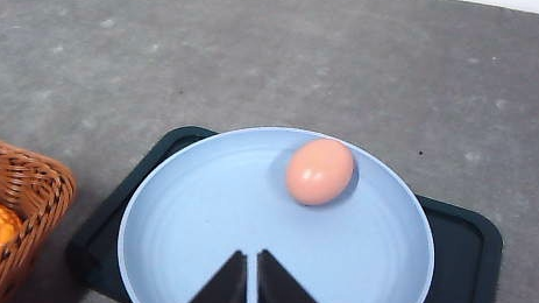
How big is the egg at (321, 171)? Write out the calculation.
Actual span ≈ 4.6 cm
Opposite edges: (286, 171), (352, 171)
Span in pixels = 352 - 286 = 66 px
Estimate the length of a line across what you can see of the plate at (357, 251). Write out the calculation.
Actual span ≈ 19.5 cm
Opposite edges: (123, 277), (424, 216)
Span in pixels = √((424 - 123)² + (277 - 216)²) = 307 px
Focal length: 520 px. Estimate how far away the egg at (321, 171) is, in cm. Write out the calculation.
Depth = focal length · actual span / span in pixels = 520 · 4.6 / 66 = 36.2 cm
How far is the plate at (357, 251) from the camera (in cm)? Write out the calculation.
Depth = focal length · actual span / span in pixels = 520 · 19.5 / 307 = 33.0 cm
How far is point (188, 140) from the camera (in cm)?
44.6
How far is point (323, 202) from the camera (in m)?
0.368
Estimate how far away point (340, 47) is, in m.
0.566
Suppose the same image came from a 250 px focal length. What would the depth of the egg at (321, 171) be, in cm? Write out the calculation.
Depth = focal length · actual span / span in pixels = 250 · 4.6 / 66 = 17.4 cm
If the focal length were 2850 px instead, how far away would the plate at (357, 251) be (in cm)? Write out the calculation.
Depth = focal length · actual span / span in pixels = 2850 · 19.5 / 307 = 181.0 cm
